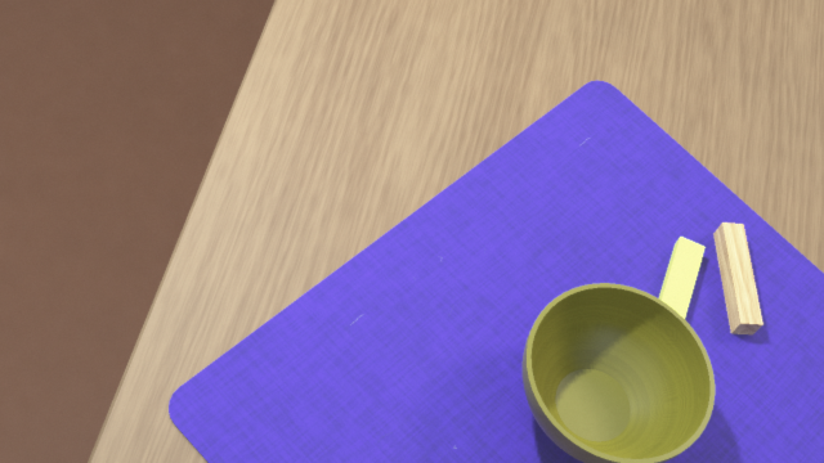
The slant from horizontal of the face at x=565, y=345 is 46 deg.
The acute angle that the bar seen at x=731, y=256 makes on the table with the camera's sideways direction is 88 deg.
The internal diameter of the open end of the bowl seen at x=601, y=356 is 4.2 inches.
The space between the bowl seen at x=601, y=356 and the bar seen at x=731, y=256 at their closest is 2.6 inches.
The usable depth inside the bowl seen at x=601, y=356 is 2.0 inches.
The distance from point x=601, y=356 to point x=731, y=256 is 4.8 inches.
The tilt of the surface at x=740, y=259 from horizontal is 0 deg.
